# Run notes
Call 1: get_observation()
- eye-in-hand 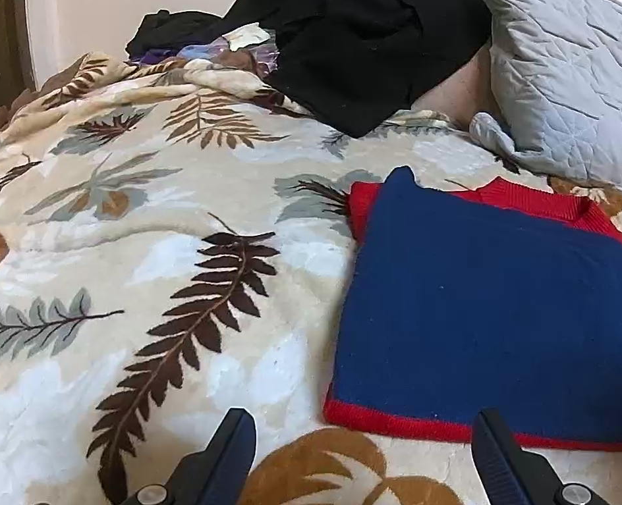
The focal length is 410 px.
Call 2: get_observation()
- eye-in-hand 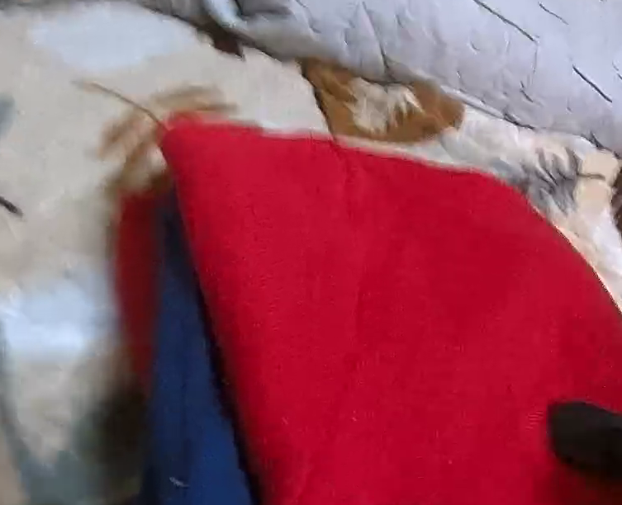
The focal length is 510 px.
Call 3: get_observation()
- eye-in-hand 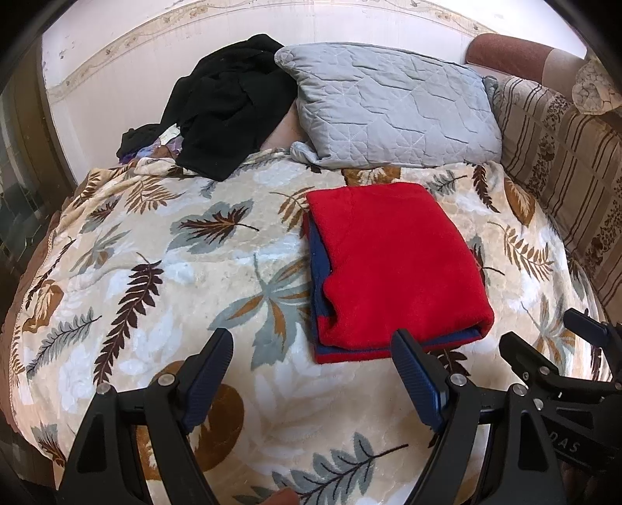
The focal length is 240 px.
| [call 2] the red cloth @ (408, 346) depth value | 142 millimeters. |
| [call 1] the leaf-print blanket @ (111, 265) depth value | 279 millimeters. |
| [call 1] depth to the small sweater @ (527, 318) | 239 millimeters. |
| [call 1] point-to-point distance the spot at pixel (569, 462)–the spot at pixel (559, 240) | 208 millimeters. |
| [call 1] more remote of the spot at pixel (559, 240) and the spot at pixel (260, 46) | The spot at pixel (260, 46). |
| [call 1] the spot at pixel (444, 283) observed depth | 256 millimeters. |
